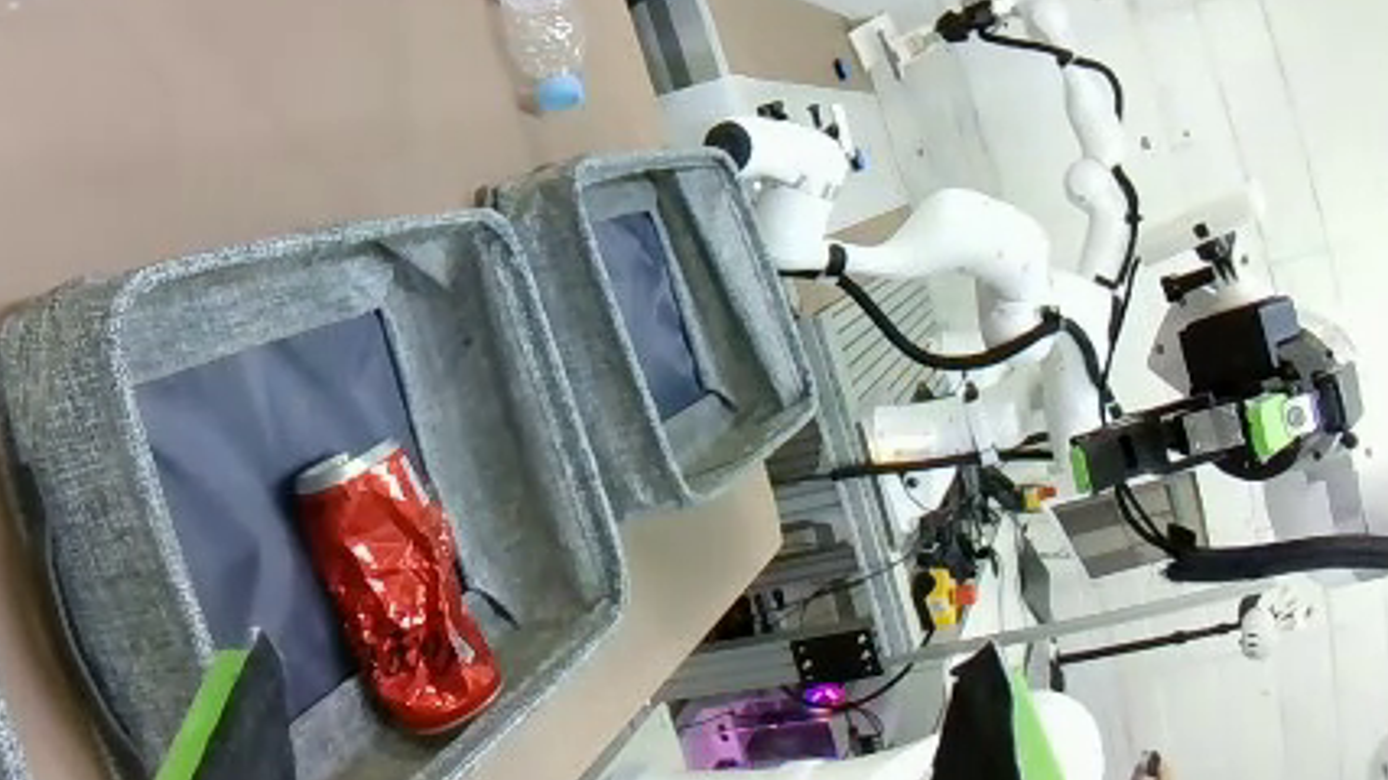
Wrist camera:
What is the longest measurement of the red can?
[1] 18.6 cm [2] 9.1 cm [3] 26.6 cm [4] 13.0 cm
4
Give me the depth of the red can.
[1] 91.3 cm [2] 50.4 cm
2
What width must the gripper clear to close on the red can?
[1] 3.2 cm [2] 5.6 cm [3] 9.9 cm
2
